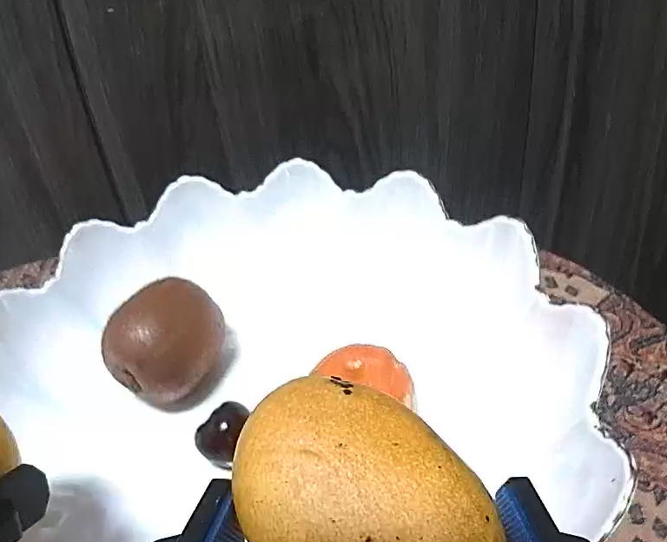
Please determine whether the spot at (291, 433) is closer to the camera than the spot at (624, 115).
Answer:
Yes.
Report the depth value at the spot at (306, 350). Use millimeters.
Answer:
264 millimetres.
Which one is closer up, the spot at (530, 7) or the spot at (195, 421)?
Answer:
The spot at (195, 421).
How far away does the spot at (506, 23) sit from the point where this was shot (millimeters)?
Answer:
423 millimetres.
